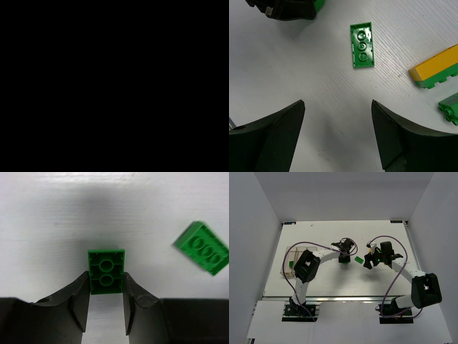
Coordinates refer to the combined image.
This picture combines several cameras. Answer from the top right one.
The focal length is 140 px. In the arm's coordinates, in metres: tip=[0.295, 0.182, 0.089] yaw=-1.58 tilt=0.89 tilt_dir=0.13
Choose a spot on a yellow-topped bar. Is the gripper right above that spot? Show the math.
Yellow-topped bar: pixel (436, 70)
Spot straight below the gripper: (347, 98)
Gap right in the picture ≈ 0.117 m
Gap up in the picture ≈ 0.040 m
Picture right, in the arm's axes = (cos(yaw), sin(yaw)) = (cos(-1.58), sin(-1.58)) = (-0.009, -1.000)
Picture up, in the arm's axes = (-sin(yaw), cos(yaw)) = (1.000, -0.009)
Move = gap right × picture right + gap up × picture up = 0.117 × (-0.009, -1.000) + 0.040 × (1.000, -0.009) = (0.039, -0.117) m
Target = tip + move = (0.295, 0.182) + (0.039, -0.117) = (0.334, 0.065) m
Length of the move = √(0.039² + (-0.117)²) = 0.123 m
Lined up (within 0.02 m)? 0.123 ≥ 0.02, so no
